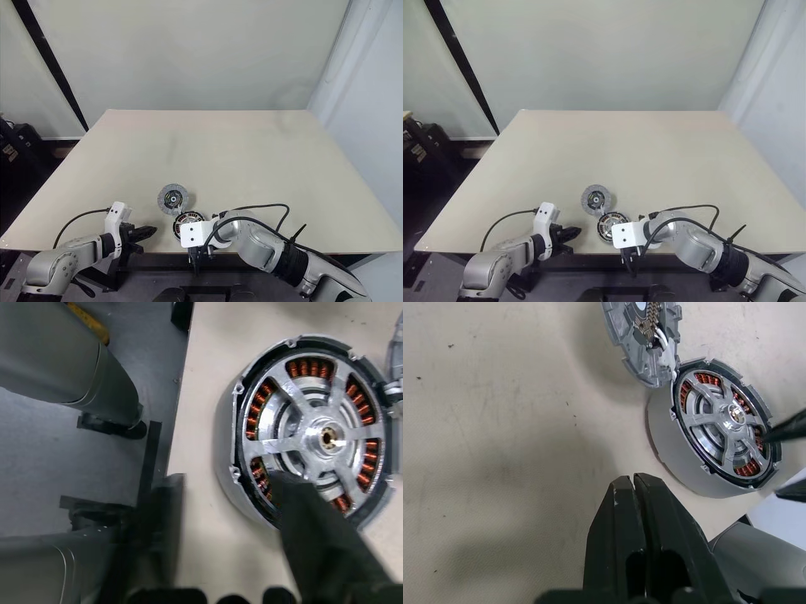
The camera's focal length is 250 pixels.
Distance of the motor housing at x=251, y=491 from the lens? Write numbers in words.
Five inches
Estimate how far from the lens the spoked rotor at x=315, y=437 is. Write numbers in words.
Five inches
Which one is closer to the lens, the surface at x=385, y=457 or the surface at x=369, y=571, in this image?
The surface at x=369, y=571
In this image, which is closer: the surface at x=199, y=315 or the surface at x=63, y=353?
The surface at x=199, y=315
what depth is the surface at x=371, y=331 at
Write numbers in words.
Six inches
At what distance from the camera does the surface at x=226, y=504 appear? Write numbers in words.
Five inches
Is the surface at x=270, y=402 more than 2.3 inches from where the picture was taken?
Yes
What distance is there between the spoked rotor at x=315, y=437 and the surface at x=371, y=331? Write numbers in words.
Four inches
